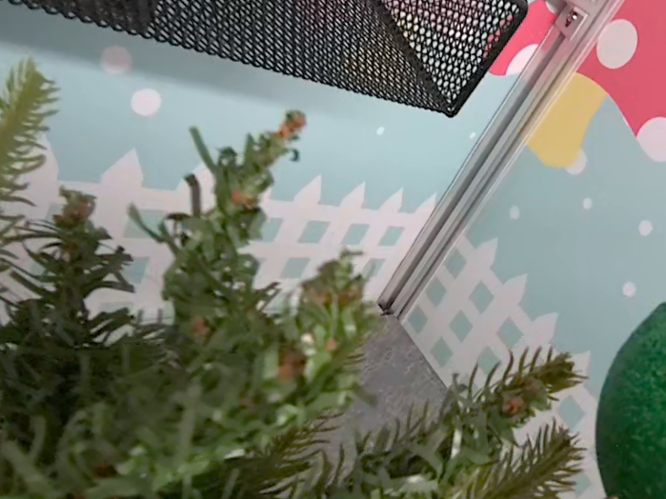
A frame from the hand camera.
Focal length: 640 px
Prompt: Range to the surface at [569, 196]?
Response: Roughly 711 mm.

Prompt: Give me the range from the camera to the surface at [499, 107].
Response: Looks like 754 mm.

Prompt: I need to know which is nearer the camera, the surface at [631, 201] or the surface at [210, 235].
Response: Looks like the surface at [210, 235].

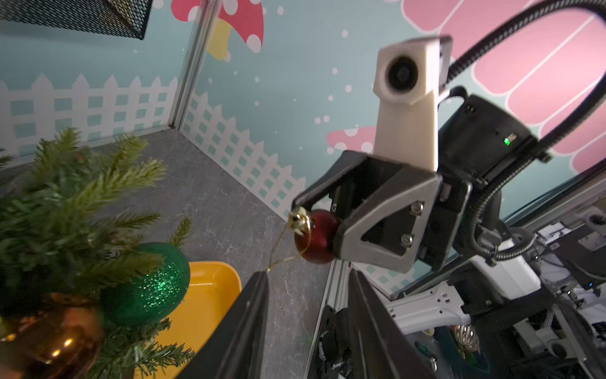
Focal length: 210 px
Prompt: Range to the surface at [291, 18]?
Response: Roughly 552 mm.

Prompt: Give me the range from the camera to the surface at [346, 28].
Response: Looks like 524 mm.

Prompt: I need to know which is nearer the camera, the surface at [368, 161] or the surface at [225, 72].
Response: Looks like the surface at [368, 161].

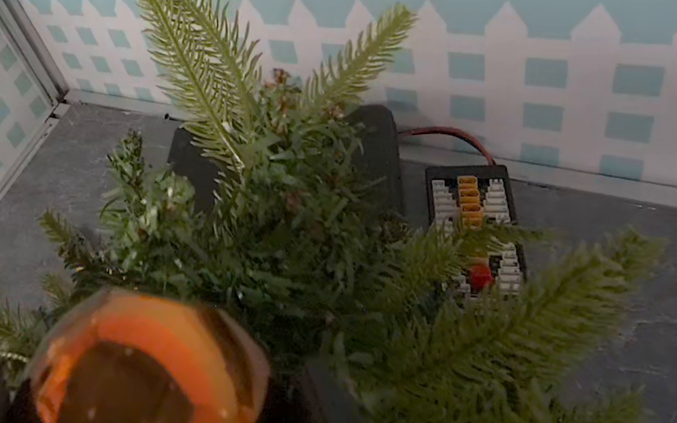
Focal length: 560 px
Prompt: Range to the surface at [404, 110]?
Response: Roughly 644 mm.

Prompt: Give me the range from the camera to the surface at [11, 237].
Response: Looks like 643 mm.

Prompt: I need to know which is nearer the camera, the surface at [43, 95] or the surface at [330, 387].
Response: Looks like the surface at [330, 387].

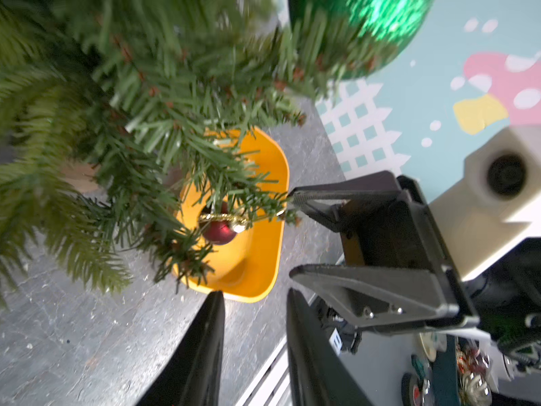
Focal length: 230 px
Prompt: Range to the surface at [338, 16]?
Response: Roughly 77 mm.

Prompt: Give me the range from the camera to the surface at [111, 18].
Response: Looks like 73 mm.

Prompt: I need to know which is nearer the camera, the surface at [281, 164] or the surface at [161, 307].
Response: Looks like the surface at [161, 307].

